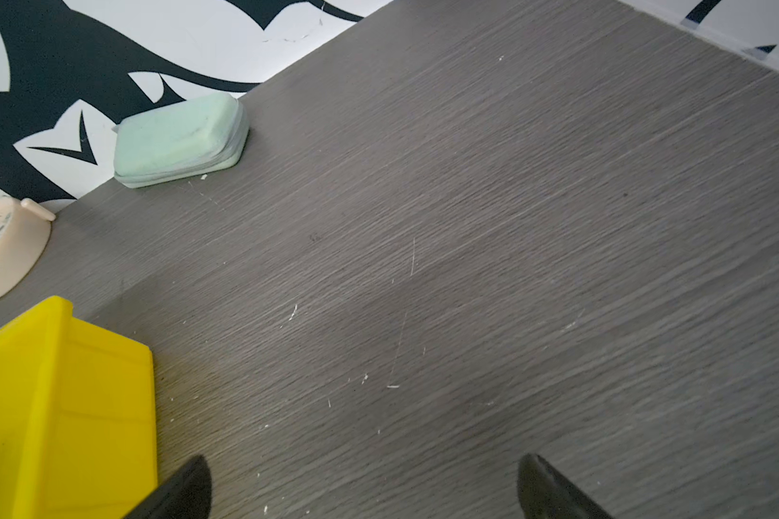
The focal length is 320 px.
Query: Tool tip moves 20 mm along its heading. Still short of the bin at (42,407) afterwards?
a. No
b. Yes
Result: b
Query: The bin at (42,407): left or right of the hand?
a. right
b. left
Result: b
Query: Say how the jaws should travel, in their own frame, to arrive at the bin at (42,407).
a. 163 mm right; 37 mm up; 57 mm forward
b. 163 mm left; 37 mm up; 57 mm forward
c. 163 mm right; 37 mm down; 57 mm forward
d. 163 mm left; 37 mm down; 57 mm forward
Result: d
